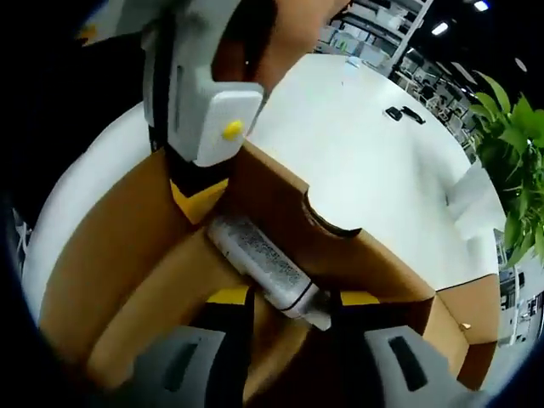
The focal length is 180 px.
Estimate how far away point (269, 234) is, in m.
0.12
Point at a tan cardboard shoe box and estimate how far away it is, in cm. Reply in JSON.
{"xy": [280, 204], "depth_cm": 9.1}
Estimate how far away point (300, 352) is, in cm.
11.2
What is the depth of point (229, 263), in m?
0.14
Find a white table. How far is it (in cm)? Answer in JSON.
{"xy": [357, 136], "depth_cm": 27.4}
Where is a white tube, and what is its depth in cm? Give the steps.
Pixel: (263, 272)
Edge pixels: (259, 286), (288, 256)
Size in the image = √((288 - 259)² + (286 - 256)²) = 42 px
Real size ≈ 2.8 cm
Distance = focal length · real size / size in the image = 180 · 2.8 / 42 = 12.0 cm
